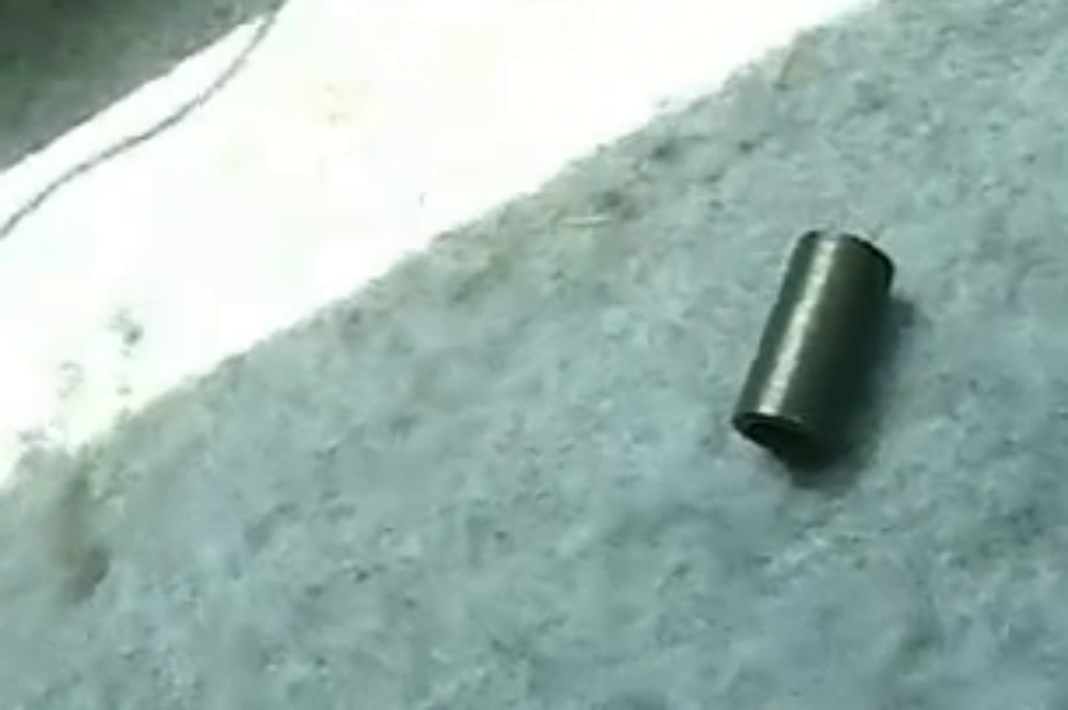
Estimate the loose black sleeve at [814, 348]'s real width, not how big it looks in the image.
1.8 cm
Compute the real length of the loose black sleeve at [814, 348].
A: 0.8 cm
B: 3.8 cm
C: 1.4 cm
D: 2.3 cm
B
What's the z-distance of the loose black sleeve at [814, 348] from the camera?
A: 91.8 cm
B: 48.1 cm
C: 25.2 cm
C
